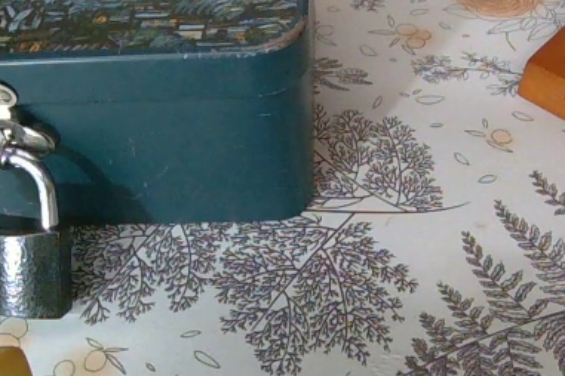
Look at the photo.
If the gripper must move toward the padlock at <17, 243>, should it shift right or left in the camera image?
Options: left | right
left
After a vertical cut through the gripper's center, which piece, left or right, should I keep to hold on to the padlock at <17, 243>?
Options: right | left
left
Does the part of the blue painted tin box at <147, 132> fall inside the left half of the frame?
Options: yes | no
yes
